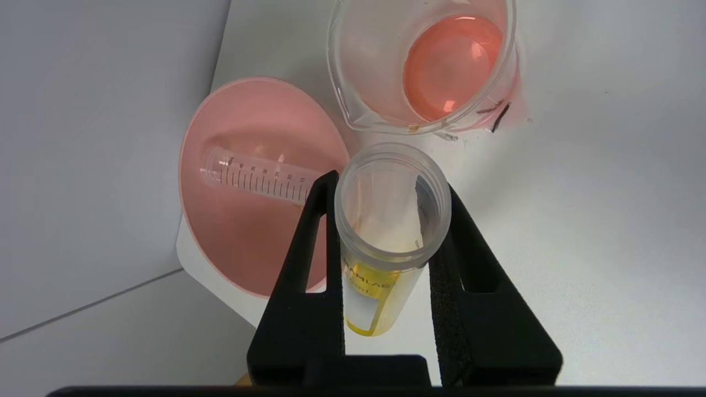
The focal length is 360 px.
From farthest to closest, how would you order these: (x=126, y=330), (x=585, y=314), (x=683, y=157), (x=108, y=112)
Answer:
(x=126, y=330), (x=108, y=112), (x=585, y=314), (x=683, y=157)

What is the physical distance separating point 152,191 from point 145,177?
18 mm

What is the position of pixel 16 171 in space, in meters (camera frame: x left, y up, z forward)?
(0.221, 0.016, 0.233)

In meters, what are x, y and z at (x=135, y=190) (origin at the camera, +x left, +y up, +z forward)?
(0.193, 0.005, 0.319)

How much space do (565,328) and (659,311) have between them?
5.2 centimetres

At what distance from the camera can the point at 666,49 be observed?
19.2 cm

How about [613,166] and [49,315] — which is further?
[49,315]

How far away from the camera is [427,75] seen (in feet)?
0.81

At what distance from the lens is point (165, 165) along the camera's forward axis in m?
0.33

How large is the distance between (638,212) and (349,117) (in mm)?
182

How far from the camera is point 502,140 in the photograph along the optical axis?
0.23 metres

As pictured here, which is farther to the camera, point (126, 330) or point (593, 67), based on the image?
point (126, 330)

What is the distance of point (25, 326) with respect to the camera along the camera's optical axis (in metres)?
0.29

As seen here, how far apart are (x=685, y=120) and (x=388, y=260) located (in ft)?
0.68

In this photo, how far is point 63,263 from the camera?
0.953ft

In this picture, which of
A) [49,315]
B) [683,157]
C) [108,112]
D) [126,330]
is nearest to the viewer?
[683,157]

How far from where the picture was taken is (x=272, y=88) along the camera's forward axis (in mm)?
228

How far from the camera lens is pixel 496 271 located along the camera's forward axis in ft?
0.27

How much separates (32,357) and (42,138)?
7.99 inches

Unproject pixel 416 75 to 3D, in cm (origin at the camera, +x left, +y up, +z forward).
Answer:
(-4.7, 8.4, 25.0)

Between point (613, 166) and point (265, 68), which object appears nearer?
point (613, 166)

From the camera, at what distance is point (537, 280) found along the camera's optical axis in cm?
24.0

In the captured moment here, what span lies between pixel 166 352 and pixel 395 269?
19.55 inches
